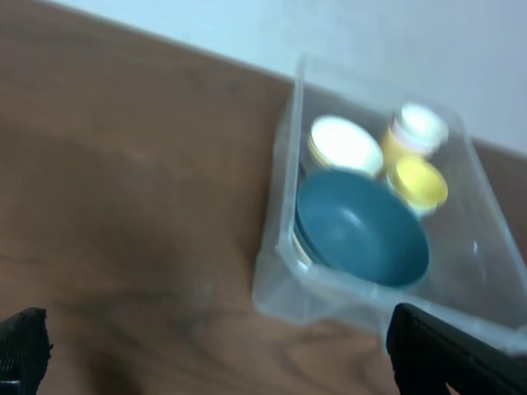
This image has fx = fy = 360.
**right shift needed to reach the blue bowl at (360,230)? (Y/N)**
Y.

**How far to the left or right of where the gripper is pointing is the container at (475,291)? Reply in plain English.**
It comes to 12 in right.

**In the direction the fingers point, how far is the blue bowl ahead of the jaws? Reply in plain English.**
About 13 in, forward only.

**After a 22 in push forward along its pointing axis, is the end effector still shy of the container at (475,291)? (Y/N)**
N.

